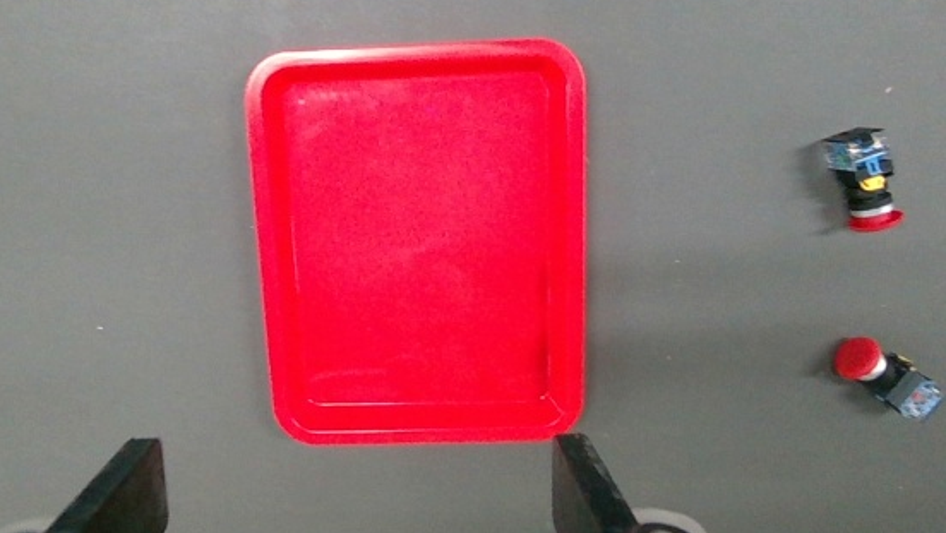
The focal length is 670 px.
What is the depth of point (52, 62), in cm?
54.9
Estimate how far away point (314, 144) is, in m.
0.550
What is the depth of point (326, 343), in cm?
57.9
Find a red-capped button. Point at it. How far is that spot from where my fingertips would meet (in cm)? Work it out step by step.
Where the fingertips would meet: pixel (361, 479), depth ≈ 16.4 cm
Red-capped button: pixel (861, 353), depth ≈ 54.5 cm
Forward = object depth - fingertip depth = 54.5 - 16.4 = 38.1 cm
Right of the fingertips ≈ 39.0 cm
Down from the fingertips ≈ 4.2 cm
Distance = √(forward² + right² + down²) = √(38.1² + 39.0² + 4.2²) = 54.7 cm
